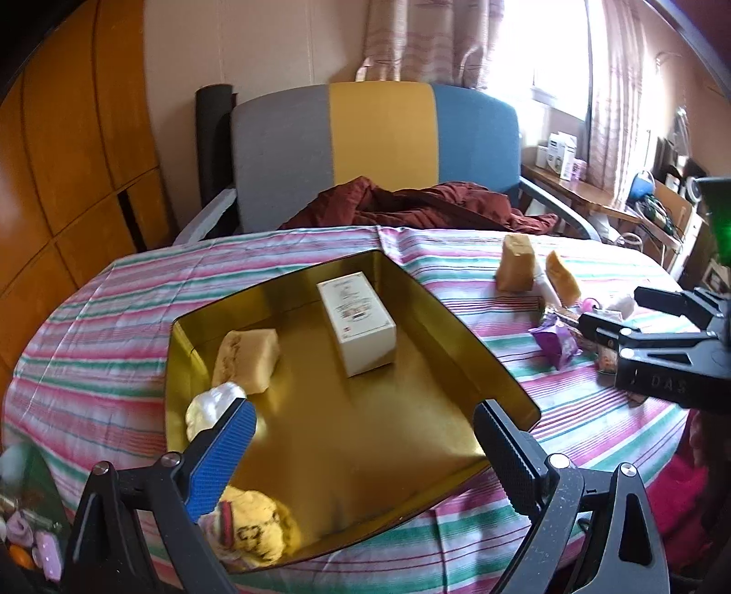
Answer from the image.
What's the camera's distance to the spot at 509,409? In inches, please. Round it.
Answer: Around 8 inches
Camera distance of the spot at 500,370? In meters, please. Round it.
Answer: Around 0.21 meters
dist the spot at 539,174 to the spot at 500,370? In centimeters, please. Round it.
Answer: Around 129 centimeters
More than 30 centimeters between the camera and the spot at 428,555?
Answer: No
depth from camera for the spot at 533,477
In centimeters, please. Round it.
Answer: Around 6 centimeters
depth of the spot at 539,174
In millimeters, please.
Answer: Around 999 millimeters
